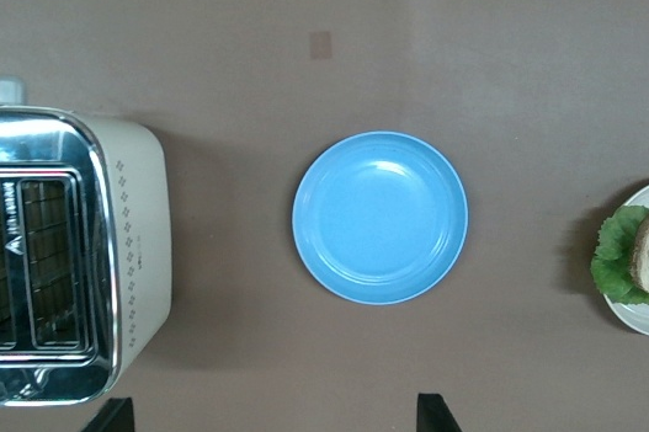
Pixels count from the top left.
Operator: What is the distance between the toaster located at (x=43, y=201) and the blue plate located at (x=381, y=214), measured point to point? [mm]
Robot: roughly 344 mm
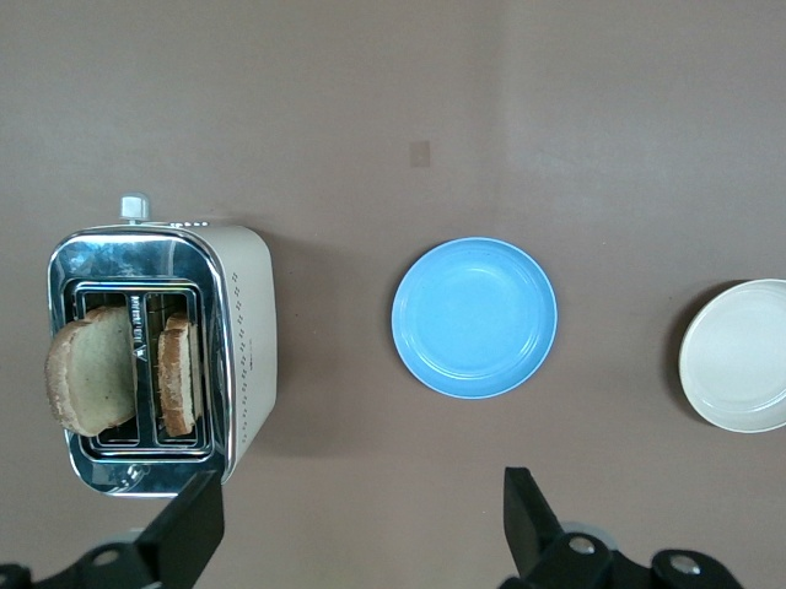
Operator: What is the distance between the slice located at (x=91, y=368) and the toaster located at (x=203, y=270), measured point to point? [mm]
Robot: roughly 122 mm
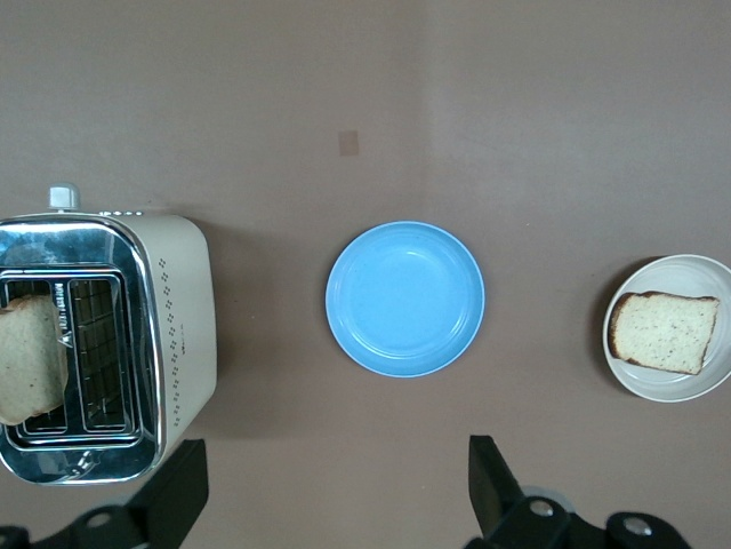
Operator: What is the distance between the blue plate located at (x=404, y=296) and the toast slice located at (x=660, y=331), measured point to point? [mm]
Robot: roughly 339 mm
